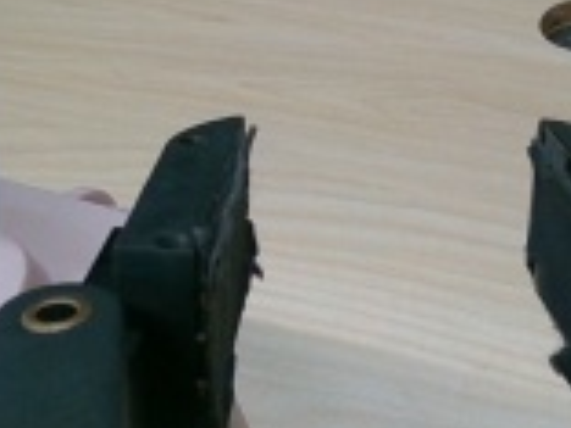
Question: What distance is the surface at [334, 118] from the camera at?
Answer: The camera is 401 millimeters from the surface at [334, 118].

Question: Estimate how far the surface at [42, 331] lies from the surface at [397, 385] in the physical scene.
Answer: Just about 243 millimeters.

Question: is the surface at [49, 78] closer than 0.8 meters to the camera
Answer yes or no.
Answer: yes

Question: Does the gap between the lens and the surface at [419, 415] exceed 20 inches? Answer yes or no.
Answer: no

